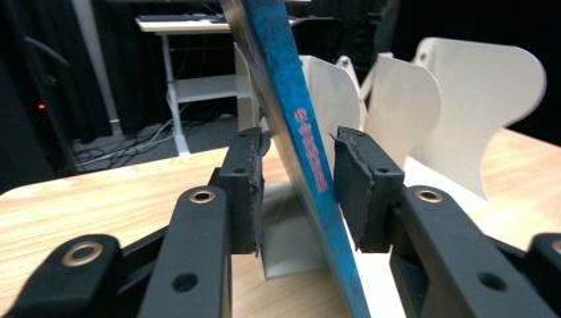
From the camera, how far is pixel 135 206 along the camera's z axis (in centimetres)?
32.8

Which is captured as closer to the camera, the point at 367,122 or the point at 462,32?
the point at 367,122

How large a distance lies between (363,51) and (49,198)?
1807 mm

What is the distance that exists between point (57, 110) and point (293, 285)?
4.707 ft

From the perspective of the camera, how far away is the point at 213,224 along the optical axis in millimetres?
66

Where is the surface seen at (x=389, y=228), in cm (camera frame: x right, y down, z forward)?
(3.1, 2.0, 8.3)

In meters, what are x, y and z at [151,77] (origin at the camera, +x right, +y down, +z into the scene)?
(-0.843, -0.533, 1.867)

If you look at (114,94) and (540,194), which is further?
(114,94)

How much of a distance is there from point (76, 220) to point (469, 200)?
448mm

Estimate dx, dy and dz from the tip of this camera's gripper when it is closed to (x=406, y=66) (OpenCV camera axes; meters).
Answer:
(0.128, -0.103, 0.201)

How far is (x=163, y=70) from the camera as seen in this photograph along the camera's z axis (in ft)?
6.17

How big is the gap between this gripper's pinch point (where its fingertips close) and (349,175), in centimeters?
2.1

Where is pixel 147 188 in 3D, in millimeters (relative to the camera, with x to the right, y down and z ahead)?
(-166, 37, 357)

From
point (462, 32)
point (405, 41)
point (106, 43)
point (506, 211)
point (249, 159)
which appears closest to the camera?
point (249, 159)

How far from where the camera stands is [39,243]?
276mm

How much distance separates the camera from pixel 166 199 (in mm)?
340

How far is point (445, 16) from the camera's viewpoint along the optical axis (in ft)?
4.00

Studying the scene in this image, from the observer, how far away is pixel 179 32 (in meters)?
1.39

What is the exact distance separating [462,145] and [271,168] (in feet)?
0.81

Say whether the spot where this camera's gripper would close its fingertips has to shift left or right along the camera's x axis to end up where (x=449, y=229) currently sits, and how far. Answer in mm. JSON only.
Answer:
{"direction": "right", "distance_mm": 28}

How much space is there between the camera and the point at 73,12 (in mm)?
1558

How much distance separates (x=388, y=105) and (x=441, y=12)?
1.19 metres

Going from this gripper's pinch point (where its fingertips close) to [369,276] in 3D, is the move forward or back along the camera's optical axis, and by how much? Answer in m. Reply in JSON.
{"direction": "forward", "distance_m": 0.140}

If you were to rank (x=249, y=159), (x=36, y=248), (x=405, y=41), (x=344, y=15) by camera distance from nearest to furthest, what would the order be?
(x=249, y=159)
(x=36, y=248)
(x=405, y=41)
(x=344, y=15)

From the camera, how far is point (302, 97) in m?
0.08

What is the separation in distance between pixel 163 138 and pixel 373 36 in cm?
149.7
